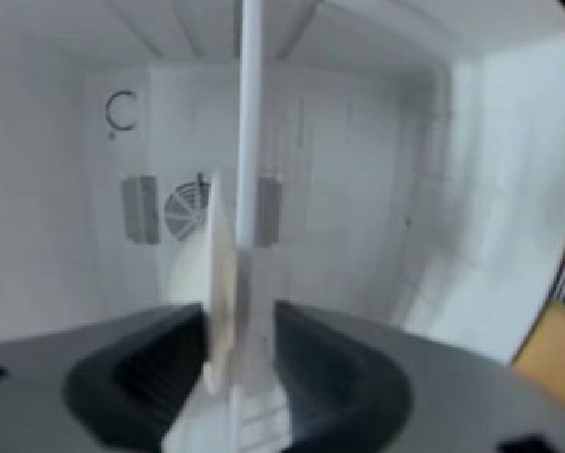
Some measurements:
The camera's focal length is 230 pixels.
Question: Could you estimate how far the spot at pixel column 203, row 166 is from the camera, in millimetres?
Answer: 240 millimetres

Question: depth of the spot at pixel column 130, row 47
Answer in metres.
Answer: 0.139 metres

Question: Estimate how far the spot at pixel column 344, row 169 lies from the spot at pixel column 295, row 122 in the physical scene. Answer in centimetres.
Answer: 8.0 centimetres

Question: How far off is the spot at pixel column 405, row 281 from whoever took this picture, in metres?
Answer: 0.286 metres

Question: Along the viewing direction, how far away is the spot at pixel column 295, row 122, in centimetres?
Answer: 24.4 centimetres

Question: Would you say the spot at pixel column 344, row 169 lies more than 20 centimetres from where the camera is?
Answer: yes

